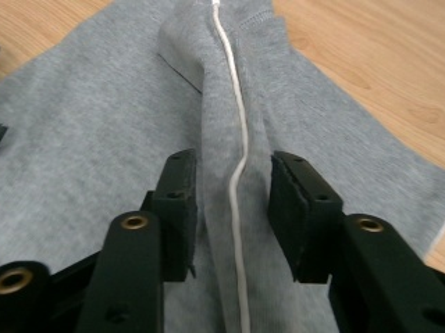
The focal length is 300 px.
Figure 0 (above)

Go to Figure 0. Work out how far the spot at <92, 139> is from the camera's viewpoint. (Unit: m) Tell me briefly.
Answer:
Around 0.154 meters.
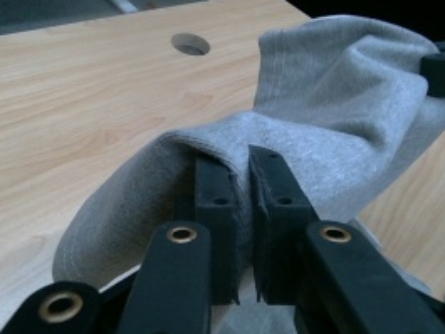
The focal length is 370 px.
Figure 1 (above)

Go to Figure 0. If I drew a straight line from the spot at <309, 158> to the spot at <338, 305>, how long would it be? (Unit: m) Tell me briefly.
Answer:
Just about 0.111 meters.
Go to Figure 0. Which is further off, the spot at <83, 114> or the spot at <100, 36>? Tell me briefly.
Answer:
The spot at <100, 36> lies farther out.
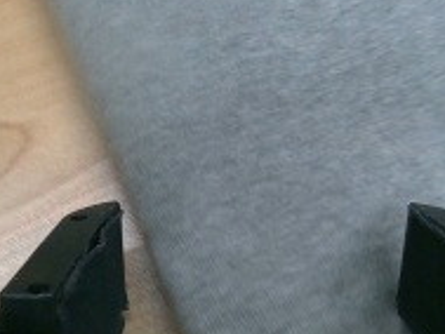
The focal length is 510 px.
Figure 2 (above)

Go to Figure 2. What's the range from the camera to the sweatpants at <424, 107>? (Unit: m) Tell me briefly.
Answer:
0.117 meters or so.
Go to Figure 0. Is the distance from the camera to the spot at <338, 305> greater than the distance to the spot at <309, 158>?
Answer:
no
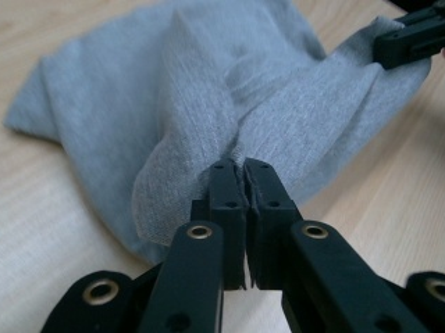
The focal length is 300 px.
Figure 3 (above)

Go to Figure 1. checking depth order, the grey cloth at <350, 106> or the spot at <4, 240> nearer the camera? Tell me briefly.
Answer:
Should be the grey cloth at <350, 106>.
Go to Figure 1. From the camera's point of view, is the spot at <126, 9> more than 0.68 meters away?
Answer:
yes
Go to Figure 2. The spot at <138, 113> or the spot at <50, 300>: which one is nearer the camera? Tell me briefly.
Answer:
Closer: the spot at <50, 300>
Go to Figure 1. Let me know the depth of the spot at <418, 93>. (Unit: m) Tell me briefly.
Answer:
0.183 meters, roughly.
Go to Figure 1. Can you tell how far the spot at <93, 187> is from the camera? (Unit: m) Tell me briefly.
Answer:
It's roughly 0.278 meters from the lens.
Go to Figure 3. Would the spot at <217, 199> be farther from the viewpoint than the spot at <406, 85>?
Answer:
no
